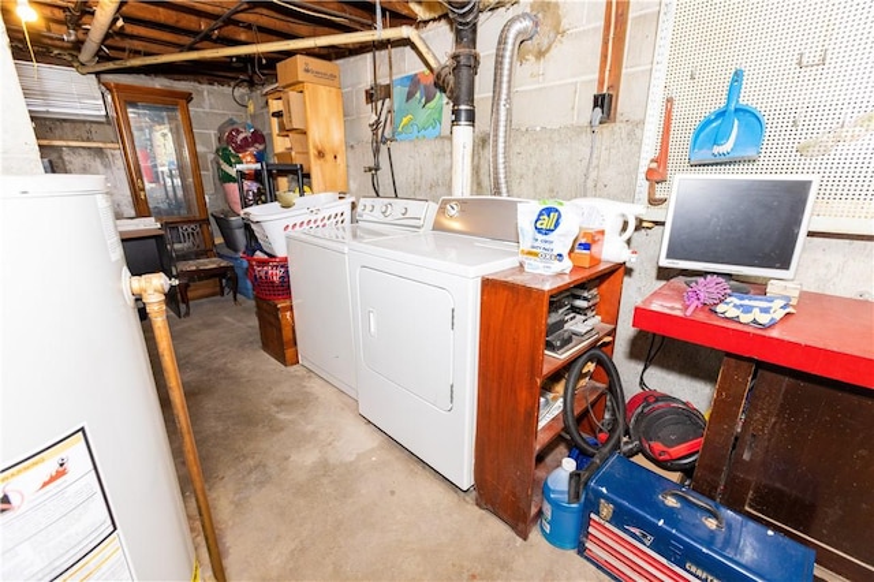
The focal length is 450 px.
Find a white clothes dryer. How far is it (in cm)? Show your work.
Position in the image: (428, 328)
Edge pixels: (411, 451), (447, 200)
Apparent size = √((447 - 411)² + (451 - 200)²) = 254 px
True size ≈ 91.9 cm
Distance = focal length · true size / apparent size = 450 · 91.9 / 254 = 162.8 cm
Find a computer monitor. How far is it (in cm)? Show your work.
Position in the image: (738, 224)
Edge pixels: (664, 232), (809, 216)
Apparent size = √((809 - 664)² + (232 - 216)²) = 146 px
True size ≈ 45.8 cm
Distance = focal length · true size / apparent size = 450 · 45.8 / 146 = 141.2 cm
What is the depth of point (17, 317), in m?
0.800
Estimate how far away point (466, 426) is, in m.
1.507
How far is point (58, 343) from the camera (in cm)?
85.2
